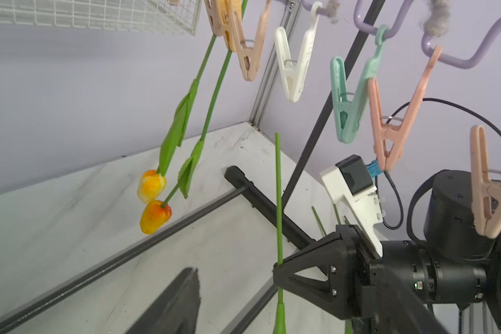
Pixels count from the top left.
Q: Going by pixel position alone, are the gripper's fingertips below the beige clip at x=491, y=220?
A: Yes.
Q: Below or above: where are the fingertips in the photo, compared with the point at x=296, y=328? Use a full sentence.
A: The fingertips appear above the point at x=296, y=328 in the photo.
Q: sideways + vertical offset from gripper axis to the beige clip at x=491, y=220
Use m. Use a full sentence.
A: The alignment correction needed for the beige clip at x=491, y=220 in the tool frame is 0.134 m to the right and 0.041 m down.
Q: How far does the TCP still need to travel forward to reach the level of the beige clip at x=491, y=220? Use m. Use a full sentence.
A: For the fingertips to be even with the beige clip at x=491, y=220, the arm must advance 0.070 m.
